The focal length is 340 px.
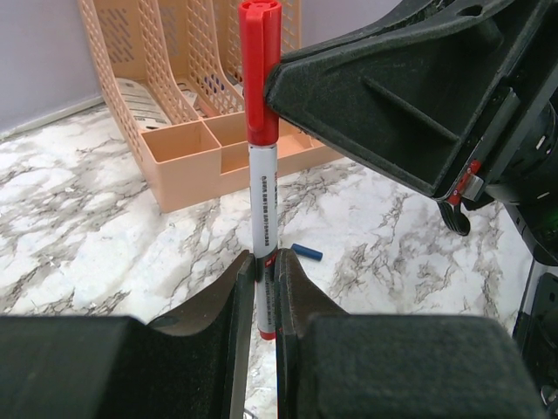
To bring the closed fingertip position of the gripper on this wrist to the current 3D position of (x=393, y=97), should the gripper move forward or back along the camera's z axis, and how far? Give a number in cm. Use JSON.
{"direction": "back", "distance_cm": 2.9}

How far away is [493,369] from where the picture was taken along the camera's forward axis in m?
0.031

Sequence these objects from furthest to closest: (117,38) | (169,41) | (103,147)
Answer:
(169,41), (117,38), (103,147)

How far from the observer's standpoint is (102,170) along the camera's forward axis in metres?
0.488

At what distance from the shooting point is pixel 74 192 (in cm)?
45.5

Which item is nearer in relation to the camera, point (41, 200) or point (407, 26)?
point (407, 26)

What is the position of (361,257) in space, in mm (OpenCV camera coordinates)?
(106, 58, 459)

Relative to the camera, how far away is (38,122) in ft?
1.761

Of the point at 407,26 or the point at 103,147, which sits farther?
the point at 103,147

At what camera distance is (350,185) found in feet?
1.808

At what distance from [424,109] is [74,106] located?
0.620 metres

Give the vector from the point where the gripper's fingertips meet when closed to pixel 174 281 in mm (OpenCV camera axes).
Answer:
(-116, 59, 244)

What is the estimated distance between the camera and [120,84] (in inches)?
23.31

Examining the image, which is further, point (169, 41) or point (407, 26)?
point (169, 41)

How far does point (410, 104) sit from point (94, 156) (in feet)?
1.643

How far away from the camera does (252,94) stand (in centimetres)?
10.3

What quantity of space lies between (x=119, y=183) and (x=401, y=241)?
408 millimetres

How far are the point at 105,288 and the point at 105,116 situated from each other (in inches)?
13.04

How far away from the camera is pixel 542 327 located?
1.360ft

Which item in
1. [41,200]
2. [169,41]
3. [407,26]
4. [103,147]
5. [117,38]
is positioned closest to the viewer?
[407,26]

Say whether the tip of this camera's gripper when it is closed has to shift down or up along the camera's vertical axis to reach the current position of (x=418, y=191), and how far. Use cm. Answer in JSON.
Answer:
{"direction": "up", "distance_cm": 2.7}

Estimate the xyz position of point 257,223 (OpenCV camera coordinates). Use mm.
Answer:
(-9, 3, 127)

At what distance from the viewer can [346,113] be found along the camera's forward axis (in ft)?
0.383

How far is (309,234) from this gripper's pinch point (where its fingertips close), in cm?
32.6

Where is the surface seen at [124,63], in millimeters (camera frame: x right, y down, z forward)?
(-278, -265, 597)

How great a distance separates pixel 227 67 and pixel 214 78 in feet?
0.442

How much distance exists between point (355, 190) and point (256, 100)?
45.8 centimetres
